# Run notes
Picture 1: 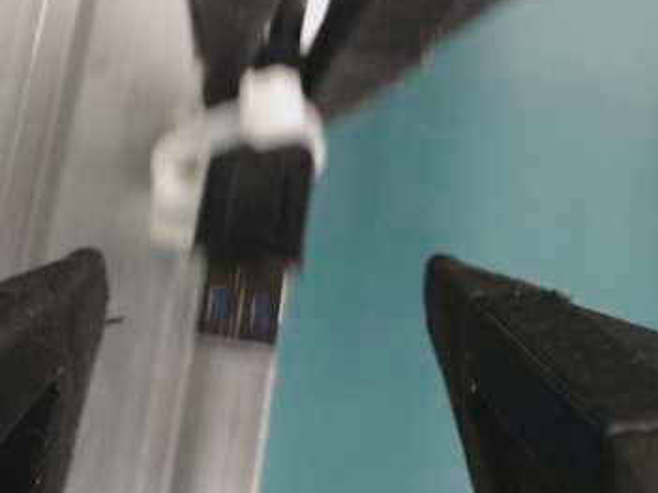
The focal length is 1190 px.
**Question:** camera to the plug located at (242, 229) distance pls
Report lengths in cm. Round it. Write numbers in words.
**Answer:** Fifteen centimetres.

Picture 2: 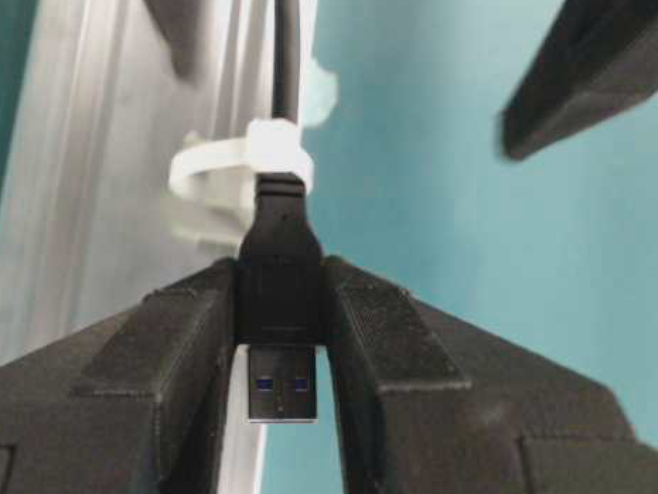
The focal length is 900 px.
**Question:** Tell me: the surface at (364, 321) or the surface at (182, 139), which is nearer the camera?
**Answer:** The surface at (364, 321).

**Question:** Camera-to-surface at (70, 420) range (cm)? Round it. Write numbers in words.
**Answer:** Eight centimetres.

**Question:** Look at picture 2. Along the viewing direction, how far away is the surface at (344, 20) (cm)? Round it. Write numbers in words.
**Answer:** Twenty-three centimetres.

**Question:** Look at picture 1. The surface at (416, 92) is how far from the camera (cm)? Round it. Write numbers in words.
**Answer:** Twenty-four centimetres.

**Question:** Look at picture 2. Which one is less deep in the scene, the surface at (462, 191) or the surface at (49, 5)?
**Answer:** The surface at (49, 5).

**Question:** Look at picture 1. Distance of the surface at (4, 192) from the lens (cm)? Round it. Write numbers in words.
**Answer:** Twenty centimetres.

